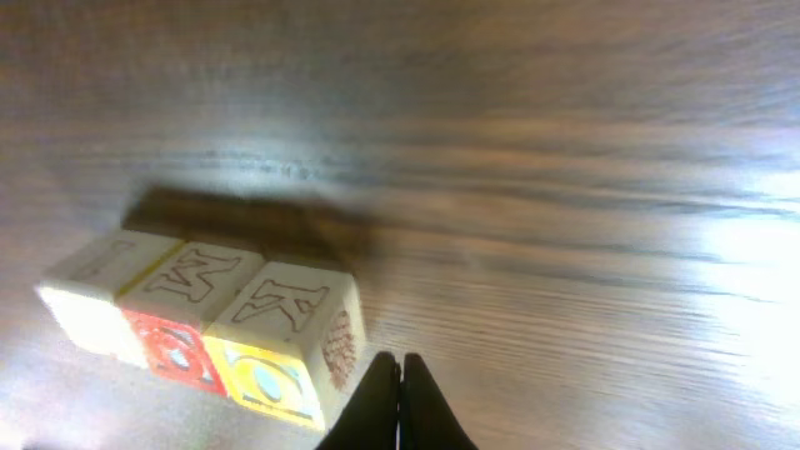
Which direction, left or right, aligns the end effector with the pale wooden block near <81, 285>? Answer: left
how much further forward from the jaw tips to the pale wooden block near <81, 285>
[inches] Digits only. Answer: 0.8
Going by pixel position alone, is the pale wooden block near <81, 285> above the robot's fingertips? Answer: yes
